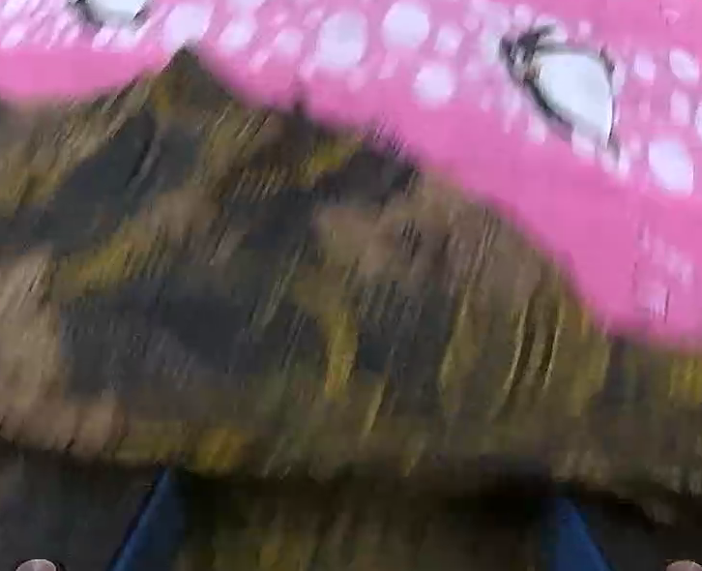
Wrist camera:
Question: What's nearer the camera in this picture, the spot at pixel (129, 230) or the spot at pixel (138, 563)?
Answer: The spot at pixel (138, 563).

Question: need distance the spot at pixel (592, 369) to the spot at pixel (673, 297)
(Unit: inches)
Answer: 3 in.

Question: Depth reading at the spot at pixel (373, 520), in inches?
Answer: 5 in.

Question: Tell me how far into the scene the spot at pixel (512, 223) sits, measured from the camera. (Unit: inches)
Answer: 6 in.

